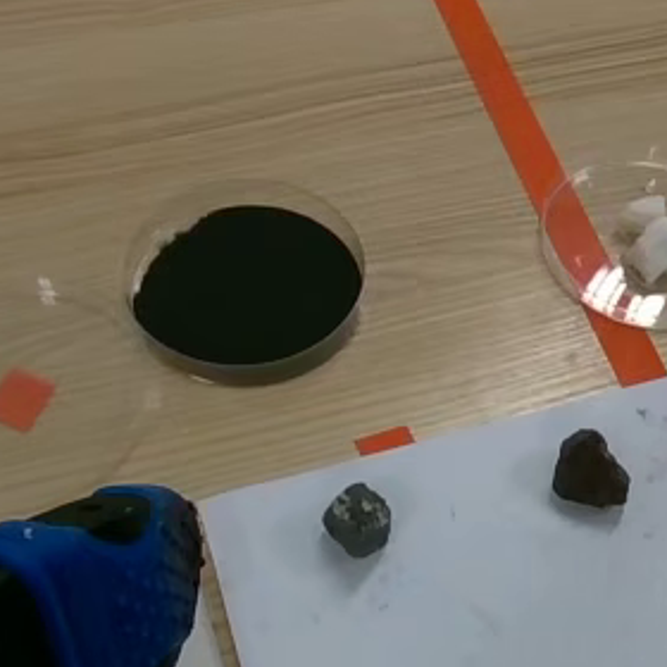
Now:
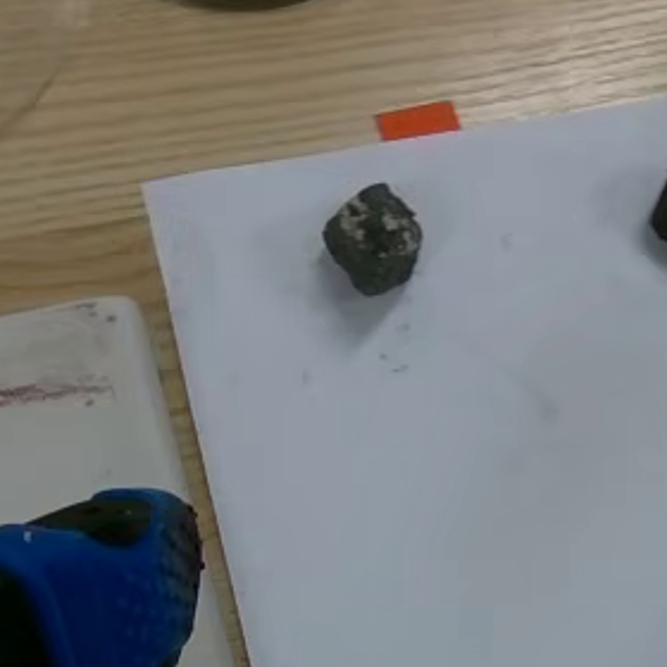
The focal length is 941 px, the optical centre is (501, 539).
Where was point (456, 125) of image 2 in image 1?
[411, 440]
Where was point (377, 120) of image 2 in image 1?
[356, 443]
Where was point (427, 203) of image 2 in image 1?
[393, 493]
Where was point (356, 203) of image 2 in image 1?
[342, 496]
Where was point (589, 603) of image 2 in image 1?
out of view
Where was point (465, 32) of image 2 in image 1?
[413, 381]
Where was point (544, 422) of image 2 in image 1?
[490, 634]
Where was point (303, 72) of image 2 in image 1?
[305, 419]
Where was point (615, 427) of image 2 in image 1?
[543, 632]
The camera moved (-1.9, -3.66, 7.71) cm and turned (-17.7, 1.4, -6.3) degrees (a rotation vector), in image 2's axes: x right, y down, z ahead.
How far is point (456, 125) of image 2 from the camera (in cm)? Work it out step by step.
Same point in image 1: (411, 440)
Lens distortion: small
Without the rotation = (411, 440) rotated by (17.7, -1.4, 6.3) degrees = (408, 114)
Shift in x = 408 - 456 = -48 px
Pixels from centre = 408 - 501 = -93 px
Depth = (focal length * move right - pixels from centre * move ahead) / shift = (941 * (-1.9) - (-93) * 7.71) / (-48) = (-1787.9 - (-717.03)) / (-48) = -1070.87 / (-48) = 22.3 cm
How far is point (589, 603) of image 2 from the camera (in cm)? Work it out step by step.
Same point in image 1: out of view, so can't triangulate
Depth by eye ~ 21.9 cm
